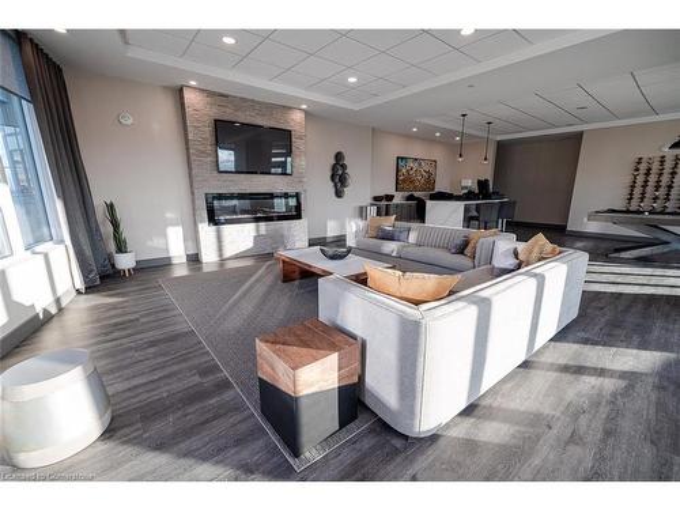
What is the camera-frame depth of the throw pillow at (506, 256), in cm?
264.8
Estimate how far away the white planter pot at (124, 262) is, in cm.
423.8
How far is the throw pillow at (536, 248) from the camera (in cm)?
248.4
